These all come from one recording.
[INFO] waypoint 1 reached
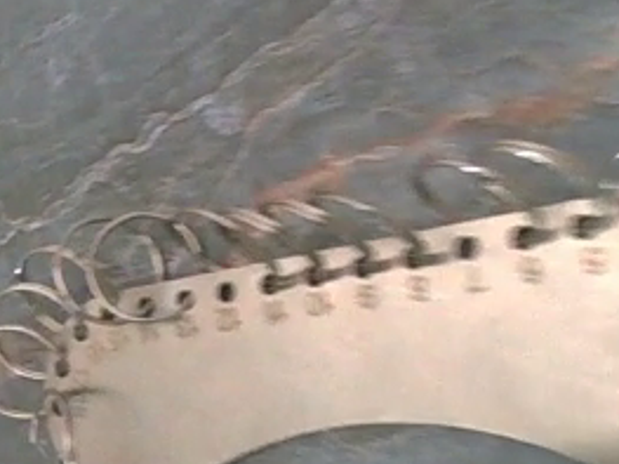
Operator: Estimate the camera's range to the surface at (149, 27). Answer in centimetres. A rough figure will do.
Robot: about 21 cm
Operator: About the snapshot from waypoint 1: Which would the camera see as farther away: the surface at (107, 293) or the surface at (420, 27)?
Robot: the surface at (107, 293)
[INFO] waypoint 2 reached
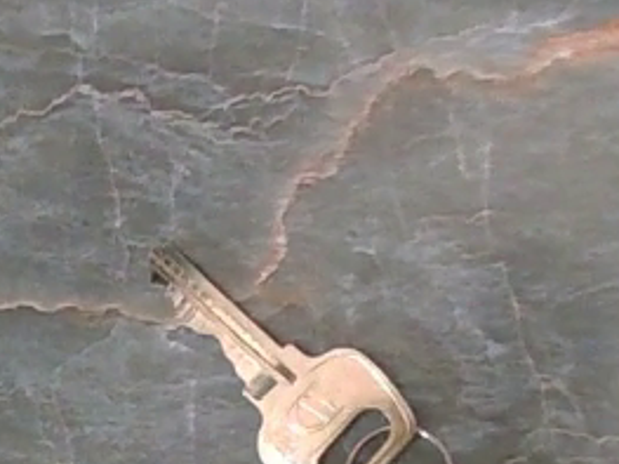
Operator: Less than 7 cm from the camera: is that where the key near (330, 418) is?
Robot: no
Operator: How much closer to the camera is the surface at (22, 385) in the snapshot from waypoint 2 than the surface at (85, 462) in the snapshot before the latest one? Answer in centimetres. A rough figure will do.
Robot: 4 cm
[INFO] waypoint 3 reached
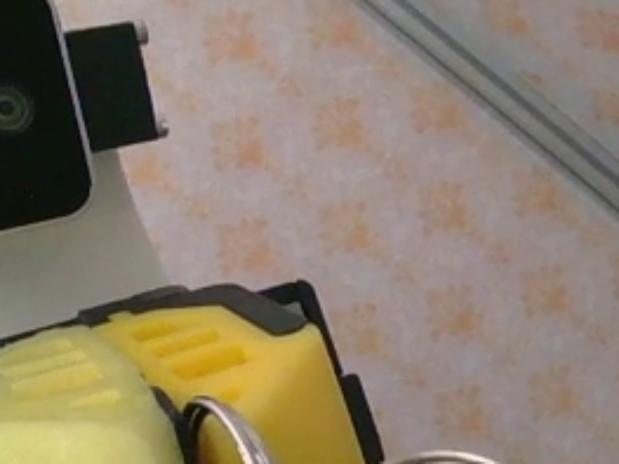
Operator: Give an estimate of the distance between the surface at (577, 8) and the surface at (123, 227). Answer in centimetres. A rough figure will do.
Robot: about 63 cm
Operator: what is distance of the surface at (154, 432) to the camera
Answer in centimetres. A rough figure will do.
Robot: about 9 cm
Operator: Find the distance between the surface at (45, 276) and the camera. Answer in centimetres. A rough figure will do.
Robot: about 17 cm
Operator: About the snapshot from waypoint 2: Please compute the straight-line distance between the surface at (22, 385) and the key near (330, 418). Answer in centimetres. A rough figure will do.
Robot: about 5 cm
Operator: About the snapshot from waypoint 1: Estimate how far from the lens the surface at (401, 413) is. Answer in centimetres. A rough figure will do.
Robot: about 16 cm
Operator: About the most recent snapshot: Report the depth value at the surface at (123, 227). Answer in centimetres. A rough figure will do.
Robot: about 17 cm
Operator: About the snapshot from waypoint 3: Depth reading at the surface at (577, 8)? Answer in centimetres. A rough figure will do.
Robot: about 73 cm
